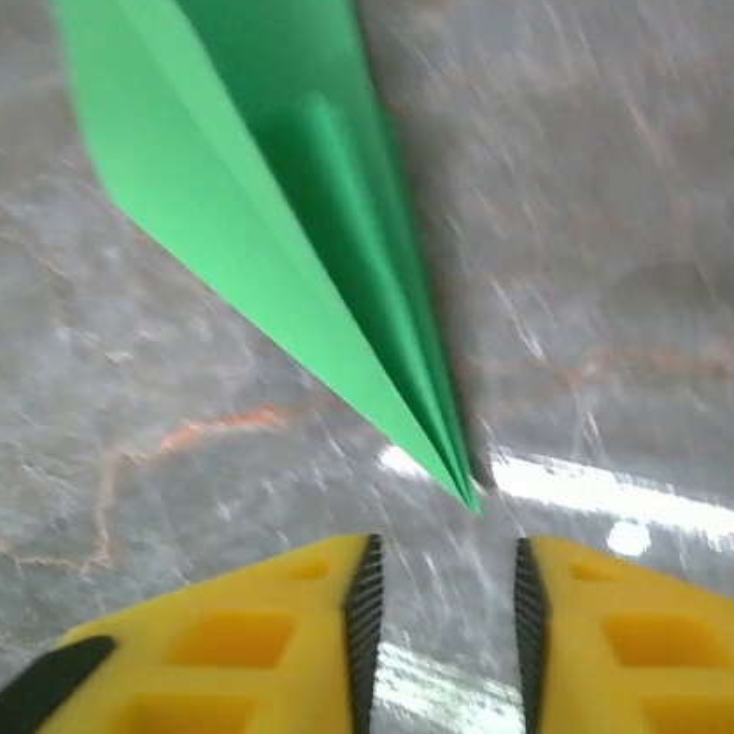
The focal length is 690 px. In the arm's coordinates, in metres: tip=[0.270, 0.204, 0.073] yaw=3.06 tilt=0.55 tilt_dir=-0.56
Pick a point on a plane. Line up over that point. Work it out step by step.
Plane: at (232, 156)
Spot straight below the gripper: (582, 424)
Error right in the image ≈ -0.090 m
Error up in the image ≈ 0.055 m
Image right, in the arm's axes = (cos(yaw), sin(yaw)) = (cos(3.06), sin(3.06)) = (-0.997, 0.082)
Image up, in the arm's axes = (-sin(yaw), cos(yaw)) = (-0.082, -0.997)
Move = error right × image right + error up × image up = -0.090 × (-0.997, 0.082) + 0.055 × (-0.082, -0.997) = (0.085, -0.062) m
Goal = tip + move = (0.270, 0.204) + (0.085, -0.062) = (0.355, 0.142) m
Distance to move = √(0.085² + (-0.062)²) = 0.105 m
Lined up to begin with (within 0.02 m)? 0.105 ≥ 0.02, so no
